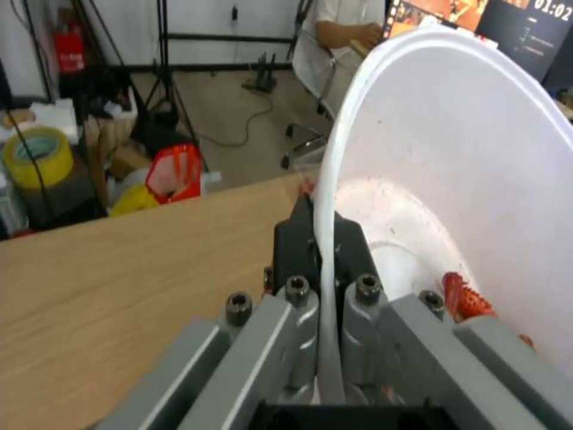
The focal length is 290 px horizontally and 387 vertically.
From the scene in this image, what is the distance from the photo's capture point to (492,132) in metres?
0.195

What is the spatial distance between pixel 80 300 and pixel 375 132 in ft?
1.465

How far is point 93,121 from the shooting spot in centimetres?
140.2

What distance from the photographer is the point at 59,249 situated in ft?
1.512

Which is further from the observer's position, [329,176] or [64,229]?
[64,229]

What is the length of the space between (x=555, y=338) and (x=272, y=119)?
8.128ft

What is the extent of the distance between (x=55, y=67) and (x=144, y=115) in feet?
1.747

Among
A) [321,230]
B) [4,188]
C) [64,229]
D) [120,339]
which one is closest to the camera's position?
[321,230]

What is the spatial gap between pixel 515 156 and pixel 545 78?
1.286 meters

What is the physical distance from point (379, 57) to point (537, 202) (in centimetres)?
14.0

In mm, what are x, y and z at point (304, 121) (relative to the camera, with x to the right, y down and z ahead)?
(166, -653, 2651)

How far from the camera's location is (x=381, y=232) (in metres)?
0.209

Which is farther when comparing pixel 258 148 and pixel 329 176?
pixel 258 148

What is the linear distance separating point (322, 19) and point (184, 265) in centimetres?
155.9

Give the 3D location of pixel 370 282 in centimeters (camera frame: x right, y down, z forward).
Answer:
(2.9, 1.7, 9.8)

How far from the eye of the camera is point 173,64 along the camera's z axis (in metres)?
2.597

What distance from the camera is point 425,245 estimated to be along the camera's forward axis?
0.716 ft

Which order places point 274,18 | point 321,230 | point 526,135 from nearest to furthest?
1. point 321,230
2. point 526,135
3. point 274,18

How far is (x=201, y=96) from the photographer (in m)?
2.507

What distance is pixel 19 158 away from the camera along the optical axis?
0.647m

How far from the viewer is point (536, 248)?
195 millimetres

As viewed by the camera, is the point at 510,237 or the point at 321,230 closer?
the point at 321,230

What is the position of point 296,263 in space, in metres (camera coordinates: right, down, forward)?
(0.004, 0.013, 0.107)
